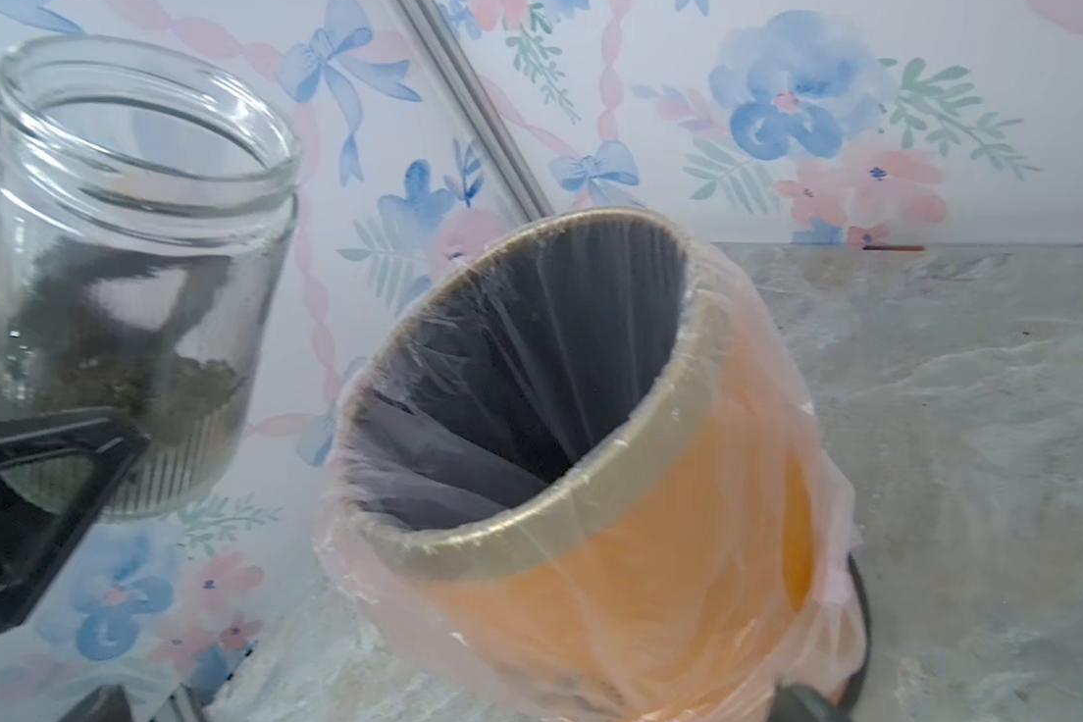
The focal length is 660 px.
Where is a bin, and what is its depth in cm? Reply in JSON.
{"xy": [635, 603], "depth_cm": 28.9}
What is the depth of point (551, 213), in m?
0.959
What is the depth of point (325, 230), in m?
0.793
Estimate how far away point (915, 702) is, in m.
0.370
